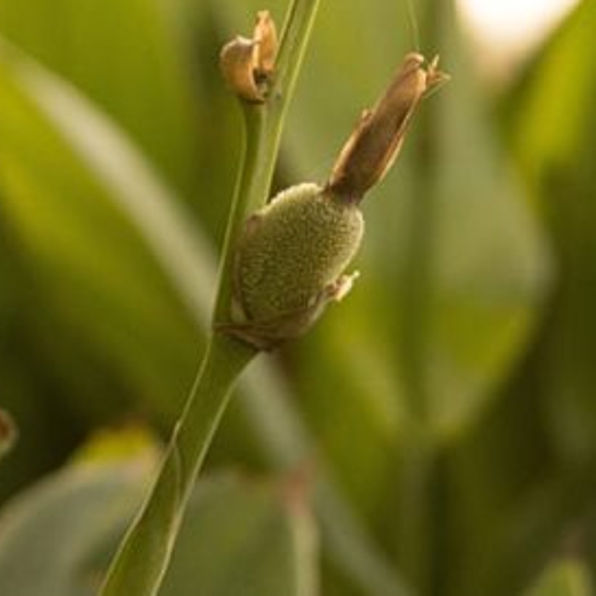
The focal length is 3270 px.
Input: Work out how far the stem near (276, 99) is from the camera's viewpoint.
Output: 51.6 centimetres
Input: What's the minimum gripper opening that fits around the green seed pod near (293, 263)?
Output: 1.8 centimetres
Input: What depth does the camera see the green seed pod near (293, 263) at?
Output: 50.1 centimetres
Input: Give me the longest visible dimension of the green seed pod near (293, 263).
Output: 2.6 centimetres
